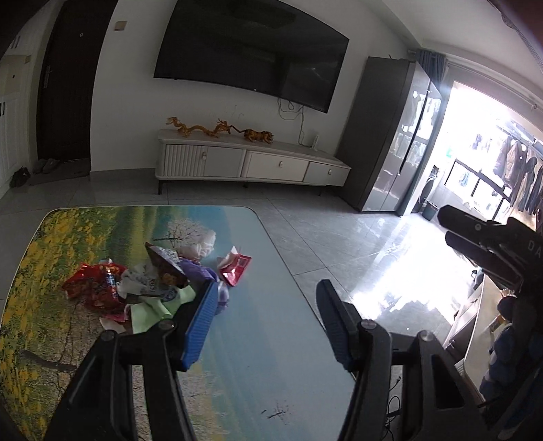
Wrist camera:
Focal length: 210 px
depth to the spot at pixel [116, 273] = 9.4 in
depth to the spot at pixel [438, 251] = 79.7 in
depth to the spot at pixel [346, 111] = 80.3 in
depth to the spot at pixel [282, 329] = 11.7 in
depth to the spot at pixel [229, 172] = 60.9 in
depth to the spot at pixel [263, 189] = 74.0 in
